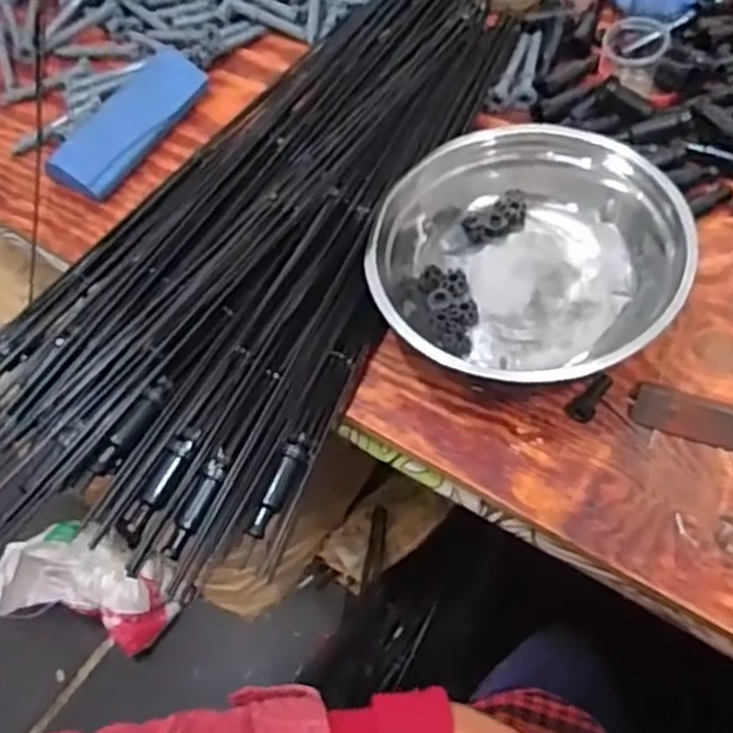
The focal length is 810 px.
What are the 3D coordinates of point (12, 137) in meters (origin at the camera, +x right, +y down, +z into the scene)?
(-0.341, -0.219, 0.801)

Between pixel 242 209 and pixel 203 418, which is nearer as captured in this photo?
pixel 203 418

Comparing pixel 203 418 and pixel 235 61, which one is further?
pixel 235 61

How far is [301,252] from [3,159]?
0.36m

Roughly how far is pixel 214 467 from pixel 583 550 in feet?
0.82

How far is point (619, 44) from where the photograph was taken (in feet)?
2.39

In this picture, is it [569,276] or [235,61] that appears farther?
[235,61]

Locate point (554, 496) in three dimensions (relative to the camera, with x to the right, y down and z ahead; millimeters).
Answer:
(125, 87, 534)

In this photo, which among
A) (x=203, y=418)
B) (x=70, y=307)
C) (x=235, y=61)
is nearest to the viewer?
(x=203, y=418)

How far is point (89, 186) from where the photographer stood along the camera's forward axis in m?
0.72

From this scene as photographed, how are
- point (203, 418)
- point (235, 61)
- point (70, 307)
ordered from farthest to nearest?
point (235, 61), point (70, 307), point (203, 418)

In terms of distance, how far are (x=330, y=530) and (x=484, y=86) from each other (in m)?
0.72

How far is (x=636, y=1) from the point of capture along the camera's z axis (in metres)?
0.76

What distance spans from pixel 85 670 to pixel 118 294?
2.823 feet

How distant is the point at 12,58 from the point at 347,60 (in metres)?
0.38

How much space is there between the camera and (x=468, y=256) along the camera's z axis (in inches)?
25.69

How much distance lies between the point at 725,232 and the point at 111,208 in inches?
20.14

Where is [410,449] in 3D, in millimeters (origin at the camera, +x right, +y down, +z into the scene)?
(31, 59, 568)

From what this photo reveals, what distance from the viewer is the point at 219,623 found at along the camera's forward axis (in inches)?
49.86

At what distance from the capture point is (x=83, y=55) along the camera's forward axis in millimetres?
836

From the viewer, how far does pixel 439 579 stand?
46.15 inches

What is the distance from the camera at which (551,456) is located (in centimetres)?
55.4

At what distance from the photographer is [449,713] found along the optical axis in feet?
1.25
